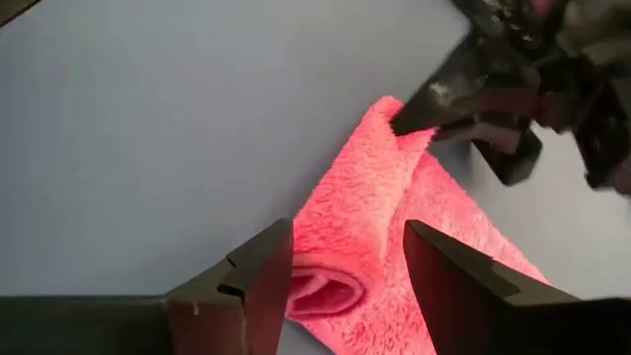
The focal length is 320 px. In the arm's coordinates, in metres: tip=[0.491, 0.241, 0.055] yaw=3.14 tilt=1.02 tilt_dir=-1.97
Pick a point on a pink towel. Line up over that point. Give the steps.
Pink towel: at (358, 300)
Spot straight below the gripper: (320, 248)
Error right in the picture ~ 0.022 m
Error up in the picture ~ -0.017 m
Picture right, in the arm's axes = (cos(yaw), sin(yaw)) = (cos(3.14), sin(3.14)) = (-1.000, 0.002)
Picture up, in the arm's axes = (-sin(yaw), cos(yaw)) = (-0.002, -1.000)
Move = error right * picture right + error up * picture up = 0.022 * (-1.000, 0.002) + (-0.017) * (-0.002, -1.000) = (-0.022, 0.017) m
Goal = tip + move = (0.491, 0.241) + (-0.022, 0.017) = (0.469, 0.258) m
Distance to move = sqrt((-0.022)**2 + 0.017**2) = 0.028 m
Already lined up (within 0.02 m)? 0.028 >= 0.02, so no
